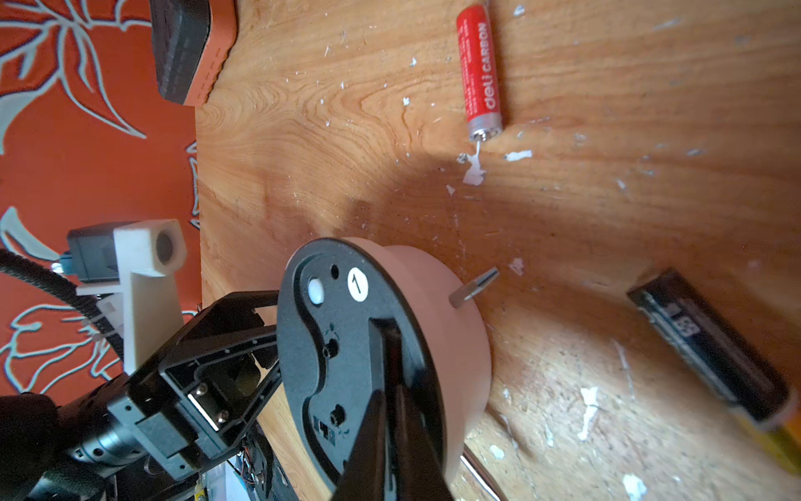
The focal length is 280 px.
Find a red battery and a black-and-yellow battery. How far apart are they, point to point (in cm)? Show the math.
Red battery: pixel (477, 51), depth: about 11.3 cm
Black-and-yellow battery: pixel (668, 301), depth: about 7.8 cm
Gap in the image plane: about 9.7 cm
Depth gap = 11.3 - 7.8 = 3.5 cm
Distance = sqrt(gap in the image plane^2 + depth gap^2) = sqrt(9.7^2 + 3.5^2) = 10.3 cm
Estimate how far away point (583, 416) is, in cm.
10.7
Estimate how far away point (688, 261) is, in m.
0.084
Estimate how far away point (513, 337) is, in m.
0.124
